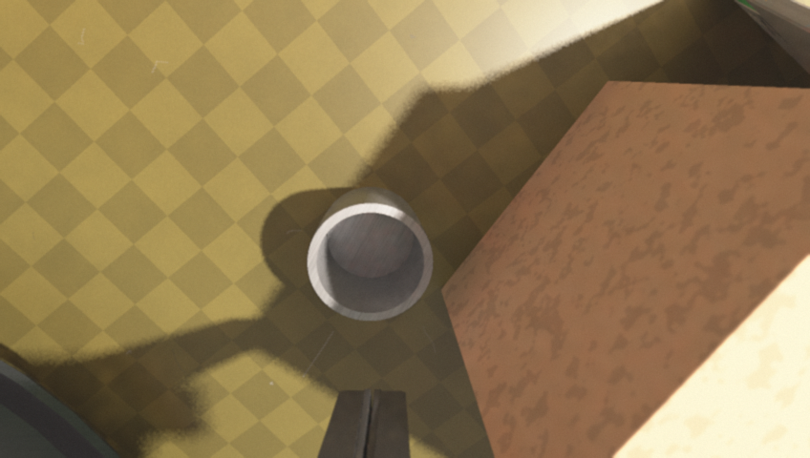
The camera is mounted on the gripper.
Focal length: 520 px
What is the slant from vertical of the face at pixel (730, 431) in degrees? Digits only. 90
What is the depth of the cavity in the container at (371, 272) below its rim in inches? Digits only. 0.9
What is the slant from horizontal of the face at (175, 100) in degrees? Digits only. 0
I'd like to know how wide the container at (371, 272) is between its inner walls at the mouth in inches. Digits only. 1.1
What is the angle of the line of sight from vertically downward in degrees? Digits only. 17
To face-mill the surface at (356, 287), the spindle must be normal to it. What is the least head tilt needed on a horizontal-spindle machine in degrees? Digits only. 3
